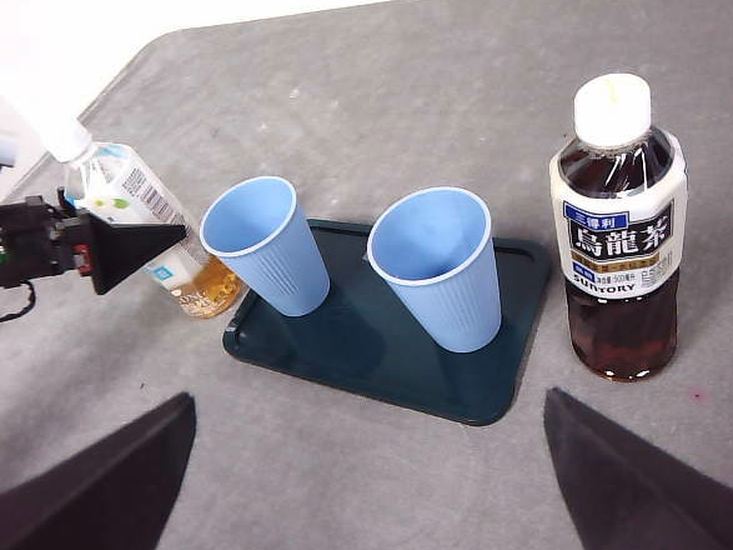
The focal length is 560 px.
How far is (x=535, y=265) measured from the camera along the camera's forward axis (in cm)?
44.3

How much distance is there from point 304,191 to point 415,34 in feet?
0.900

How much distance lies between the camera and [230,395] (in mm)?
478

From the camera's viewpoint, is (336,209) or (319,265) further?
(336,209)

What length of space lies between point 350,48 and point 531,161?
356 mm

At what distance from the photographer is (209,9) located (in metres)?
0.932

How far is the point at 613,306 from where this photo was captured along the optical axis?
1.011 ft

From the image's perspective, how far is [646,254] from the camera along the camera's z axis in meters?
0.272

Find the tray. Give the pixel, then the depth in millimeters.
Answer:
[372, 350], 450 millimeters

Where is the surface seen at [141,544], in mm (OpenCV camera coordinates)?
(-40, 48, 100)

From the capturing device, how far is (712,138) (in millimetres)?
460

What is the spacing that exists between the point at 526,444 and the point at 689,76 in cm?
37.2

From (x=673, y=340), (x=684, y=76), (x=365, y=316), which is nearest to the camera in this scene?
(x=673, y=340)

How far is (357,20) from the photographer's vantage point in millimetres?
791

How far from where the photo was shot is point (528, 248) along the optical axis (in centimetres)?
45.3

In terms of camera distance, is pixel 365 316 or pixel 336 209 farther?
pixel 336 209

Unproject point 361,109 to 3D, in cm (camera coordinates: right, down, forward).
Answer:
(-0.6, -19.5, 66.2)

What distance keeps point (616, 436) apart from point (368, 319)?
376 millimetres
